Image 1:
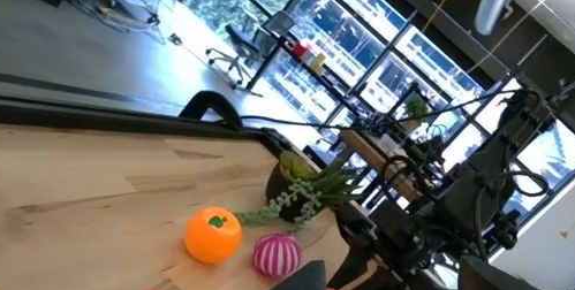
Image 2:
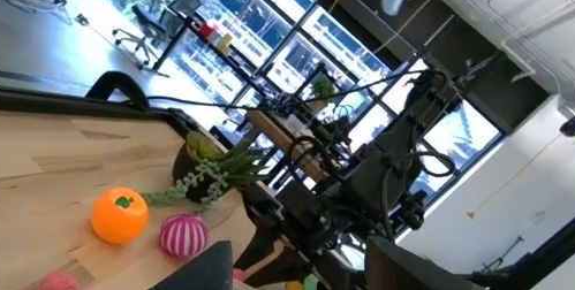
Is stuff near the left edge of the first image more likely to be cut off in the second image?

yes

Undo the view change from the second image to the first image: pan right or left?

right

